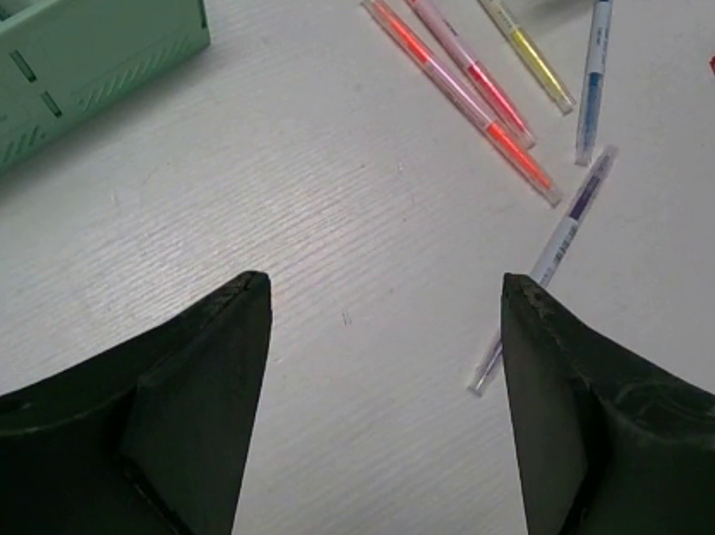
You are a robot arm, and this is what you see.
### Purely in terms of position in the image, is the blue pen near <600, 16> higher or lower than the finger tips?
In the image, the blue pen near <600, 16> appears higher than the finger tips.

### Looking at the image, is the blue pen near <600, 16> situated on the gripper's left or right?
It's right for the blue pen near <600, 16>.

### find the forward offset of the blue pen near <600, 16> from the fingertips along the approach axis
259 millimeters ahead.

